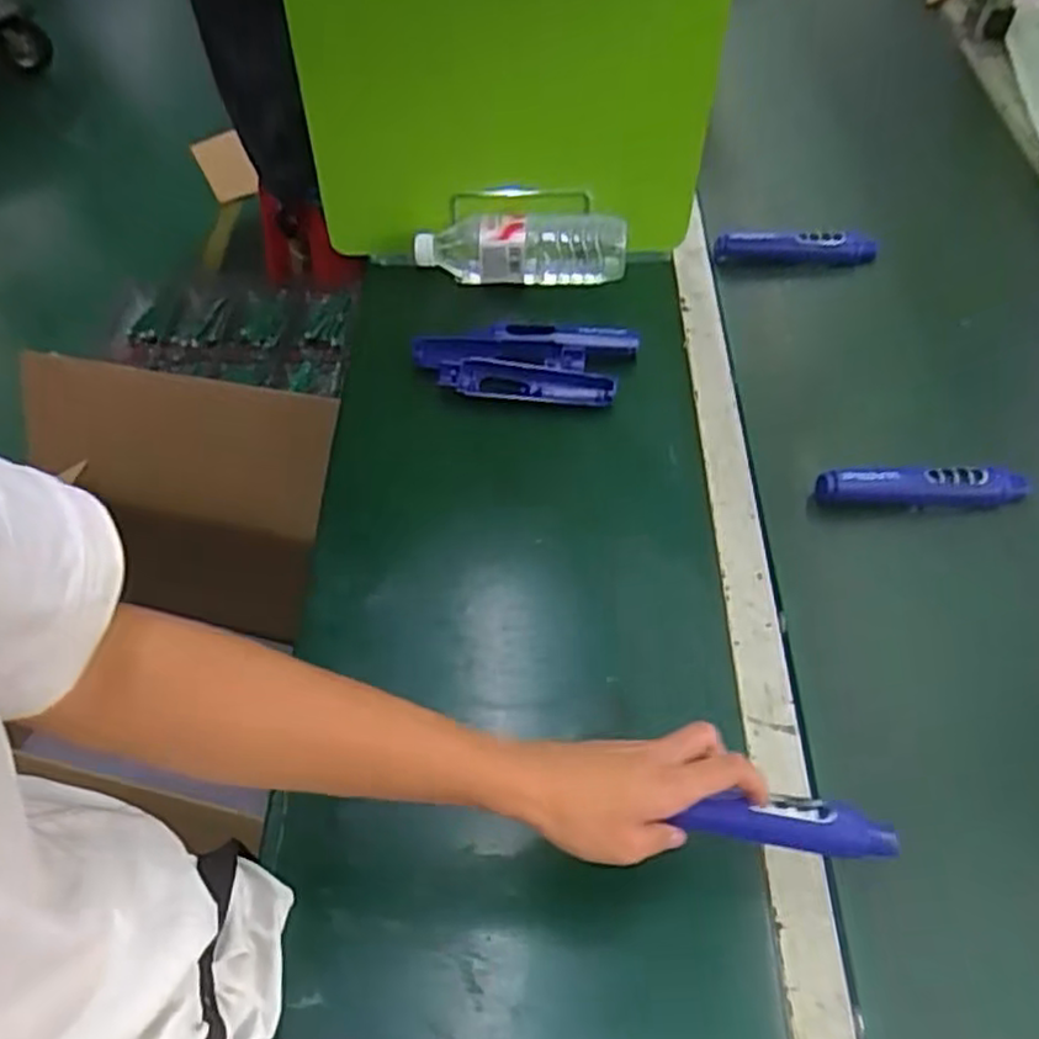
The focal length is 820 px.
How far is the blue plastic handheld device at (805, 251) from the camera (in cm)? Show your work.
Endpoints: (713, 250), (877, 250)
True span ≈ 18.3 cm
Apparent span = 877 − 713 = 164 px
Depth = focal length × true span ÷ apparent span = 820 × 18.3 ÷ 164 = 91.5 cm
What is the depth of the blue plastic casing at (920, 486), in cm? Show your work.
Endpoints: (812, 487), (1029, 487)
True span ≈ 18.7 cm
Apparent span = 1029 − 812 = 217 px
Depth = focal length × true span ÷ apparent span = 820 × 18.7 ÷ 217 = 70.7 cm
